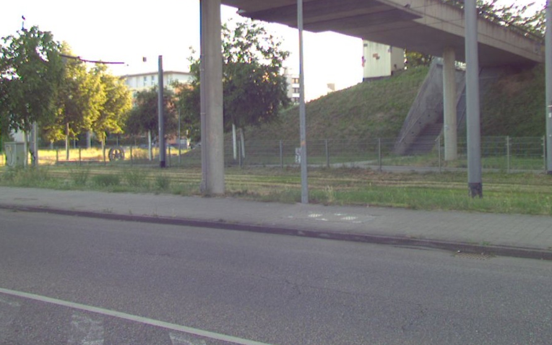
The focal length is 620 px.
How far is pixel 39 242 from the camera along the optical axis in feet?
31.7

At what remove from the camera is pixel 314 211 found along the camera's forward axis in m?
13.2

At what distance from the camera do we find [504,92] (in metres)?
37.9

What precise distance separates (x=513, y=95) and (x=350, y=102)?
11.3m

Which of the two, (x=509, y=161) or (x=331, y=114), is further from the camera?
(x=331, y=114)

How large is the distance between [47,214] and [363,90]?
112ft

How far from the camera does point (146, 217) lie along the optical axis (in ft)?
41.7

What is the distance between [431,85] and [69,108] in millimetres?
30332

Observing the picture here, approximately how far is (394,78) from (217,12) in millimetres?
31051

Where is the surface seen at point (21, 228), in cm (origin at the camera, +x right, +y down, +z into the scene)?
(-489, 104, 1160)

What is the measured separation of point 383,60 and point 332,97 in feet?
15.4

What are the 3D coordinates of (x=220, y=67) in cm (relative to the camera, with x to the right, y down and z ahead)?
(-157, -287, 1723)

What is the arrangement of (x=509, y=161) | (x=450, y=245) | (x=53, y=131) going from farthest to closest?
(x=53, y=131), (x=509, y=161), (x=450, y=245)

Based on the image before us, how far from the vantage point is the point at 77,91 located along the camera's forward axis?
52048mm

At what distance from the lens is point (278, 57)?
35.1 m

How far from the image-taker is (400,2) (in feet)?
76.5

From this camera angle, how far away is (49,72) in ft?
80.4

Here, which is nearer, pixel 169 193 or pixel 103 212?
pixel 103 212

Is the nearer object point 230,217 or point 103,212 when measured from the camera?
point 230,217

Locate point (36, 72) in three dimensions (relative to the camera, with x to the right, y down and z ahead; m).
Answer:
(-8.92, -3.62, 22.18)

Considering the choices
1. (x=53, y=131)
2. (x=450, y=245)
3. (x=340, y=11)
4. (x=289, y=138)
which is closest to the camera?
(x=450, y=245)

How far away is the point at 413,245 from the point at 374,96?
1394 inches

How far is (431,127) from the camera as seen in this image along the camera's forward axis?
137 ft
